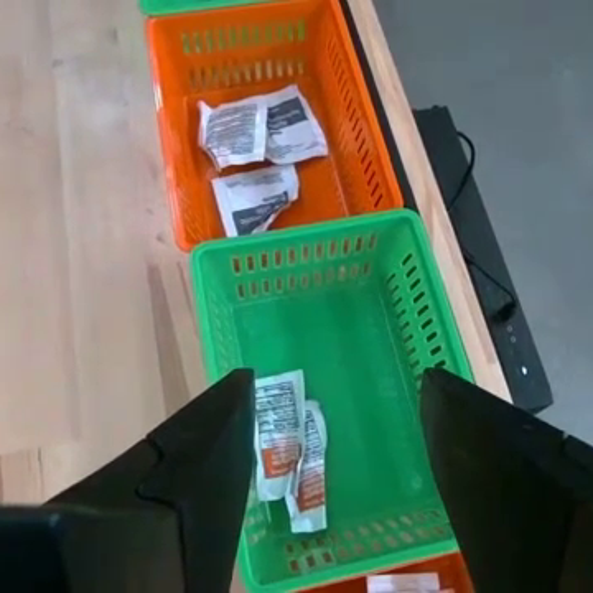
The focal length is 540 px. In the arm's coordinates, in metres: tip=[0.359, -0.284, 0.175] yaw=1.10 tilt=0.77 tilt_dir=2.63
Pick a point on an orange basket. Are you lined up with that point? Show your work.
Orange basket: pixel (335, 185)
Where the gripper would land if it went straight down: (302, 469)
Gap right in the image ≈ 0.019 m
Gap up in the image ≈ 0.167 m
Image right, in the arm's axes = (cos(yaw), sin(yaw)) = (cos(1.10), sin(1.10)) = (0.454, 0.891)
Image up, in the arm's axes = (-sin(yaw), cos(yaw)) = (-0.891, 0.454)
Move = gap right × image right + gap up × image up = 0.019 × (0.454, 0.891) + 0.167 × (-0.891, 0.454) = (-0.140, 0.093) m
Goal = tip + move = (0.359, -0.284) + (-0.140, 0.093) = (0.219, -0.191) m
Length of the move = √((-0.140)² + 0.093²) = 0.168 m
Lined up (within 0.02 m)? 0.168 ≥ 0.02, so no
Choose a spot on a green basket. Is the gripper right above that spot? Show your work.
Green basket: pixel (326, 371)
Where the gripper would land if it went straight down: (302, 469)
Gap right in the image ≈ 0.013 m
Gap up in the image ≈ 0.052 m
Image right, in the arm's axes = (cos(yaw), sin(yaw)) = (cos(1.10), sin(1.10)) = (0.454, 0.891)
Image up, in the arm's axes = (-sin(yaw), cos(yaw)) = (-0.891, 0.454)
Move = gap right × image right + gap up × image up = 0.013 × (0.454, 0.891) + 0.052 × (-0.891, 0.454) = (-0.040, 0.035) m
Goal = tip + move = (0.359, -0.284) + (-0.040, 0.035) = (0.319, -0.249) m
Length of the move = √((-0.040)² + 0.035²) = 0.053 m
Lined up (within 0.02 m)? 0.053 ≥ 0.02, so no
